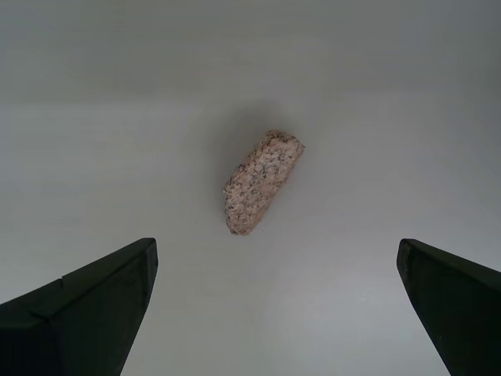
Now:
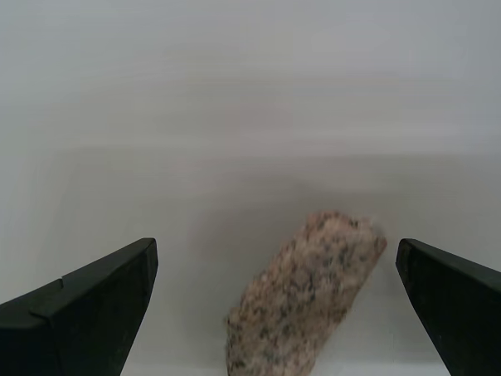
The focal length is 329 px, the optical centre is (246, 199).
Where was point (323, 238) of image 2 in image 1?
[270, 149]
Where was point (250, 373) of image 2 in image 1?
[236, 211]
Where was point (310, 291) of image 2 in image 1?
[263, 174]
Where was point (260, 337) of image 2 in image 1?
[240, 195]
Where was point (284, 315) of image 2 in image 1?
[251, 185]
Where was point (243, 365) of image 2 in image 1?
[232, 208]
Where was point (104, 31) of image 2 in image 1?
out of view
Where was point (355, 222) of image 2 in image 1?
[286, 140]
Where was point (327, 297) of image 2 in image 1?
[272, 176]
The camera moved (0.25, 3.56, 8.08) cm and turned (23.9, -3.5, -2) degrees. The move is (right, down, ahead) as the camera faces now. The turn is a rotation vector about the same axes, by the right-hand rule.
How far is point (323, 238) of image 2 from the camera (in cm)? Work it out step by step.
In image 1: (270, 149)
Lens distortion: small
Corrected for the turn = (270, 149) rotated by (-23.9, 3.5, 2) degrees = (291, 290)
Shift in y = 290 - 238 = 52 px
Pixels from centre = 290 - 199 = 91 px
Depth = (focal length * move down - pixels from centre * move ahead) / shift = (329 * 3.56 - 91 * 8.08) / 52 = (1171.24 - 735.28) / 52 = 435.96 / 52 = 8.4 cm
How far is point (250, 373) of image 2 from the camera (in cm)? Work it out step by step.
In image 1: (236, 211)
Lens distortion: small
Corrected for the turn = (236, 211) rotated by (-23.9, 3.5, 2) degrees = (253, 359)
Shift in y = 359 - 373 = -14 px
Pixels from centre = 359 - 199 = 160 px
Depth = (focal length * move down - pixels from centre * move ahead) / shift = (329 * 3.56 - 160 * 8.08) / (-14) = (1171.24 - 1292.8) / (-14) = -121.56 / (-14) = 8.7 cm
